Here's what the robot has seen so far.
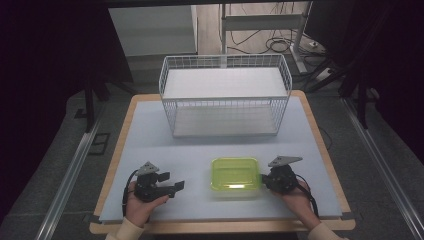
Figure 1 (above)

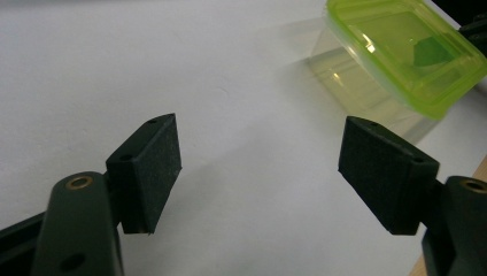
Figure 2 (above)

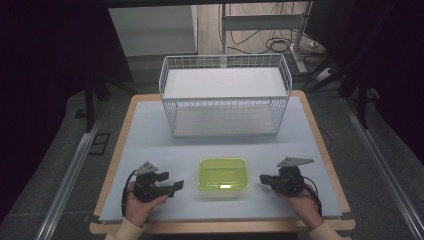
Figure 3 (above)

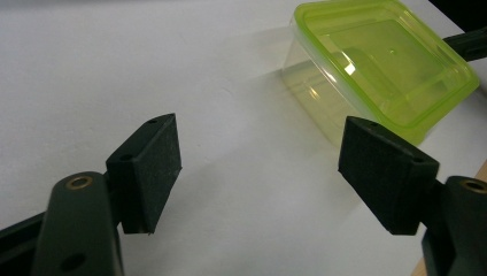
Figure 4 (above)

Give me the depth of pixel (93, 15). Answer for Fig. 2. 16.5 cm
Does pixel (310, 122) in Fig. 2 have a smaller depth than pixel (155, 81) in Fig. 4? no
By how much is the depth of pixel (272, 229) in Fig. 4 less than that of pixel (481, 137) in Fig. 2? 12.9 cm
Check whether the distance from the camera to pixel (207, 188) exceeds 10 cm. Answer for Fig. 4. yes
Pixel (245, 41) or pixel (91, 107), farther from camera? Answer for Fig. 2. pixel (245, 41)
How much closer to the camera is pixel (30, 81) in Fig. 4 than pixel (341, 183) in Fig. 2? 3.9 cm
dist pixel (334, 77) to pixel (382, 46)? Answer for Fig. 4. 8.8 cm
